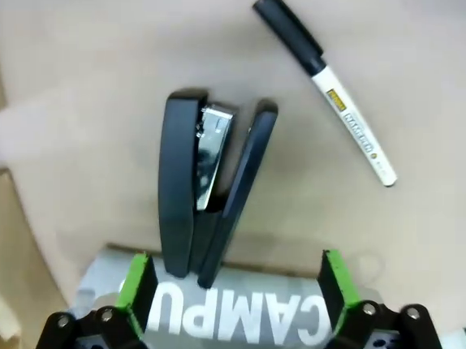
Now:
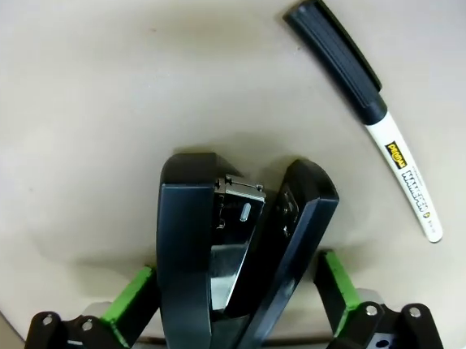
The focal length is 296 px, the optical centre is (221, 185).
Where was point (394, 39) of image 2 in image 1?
[333, 20]
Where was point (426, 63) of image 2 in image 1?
[362, 37]
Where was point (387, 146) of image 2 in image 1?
[328, 93]
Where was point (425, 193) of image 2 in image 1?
[368, 135]
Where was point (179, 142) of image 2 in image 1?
[184, 84]
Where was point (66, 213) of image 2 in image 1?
[103, 133]
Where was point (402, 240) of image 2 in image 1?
[356, 179]
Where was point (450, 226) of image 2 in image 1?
[404, 175]
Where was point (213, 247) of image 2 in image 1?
[198, 148]
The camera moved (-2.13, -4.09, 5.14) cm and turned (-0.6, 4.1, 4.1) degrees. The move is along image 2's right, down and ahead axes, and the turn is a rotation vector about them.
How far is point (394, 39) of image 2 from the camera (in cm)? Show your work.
Match in image 1: (333, 20)
Lens distortion: too large to triangulate
Depth by eye ≈ 9.2 cm
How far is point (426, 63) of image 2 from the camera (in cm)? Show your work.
Match in image 1: (362, 37)
Lens distortion: too large to triangulate
Depth by eye ≈ 9.6 cm
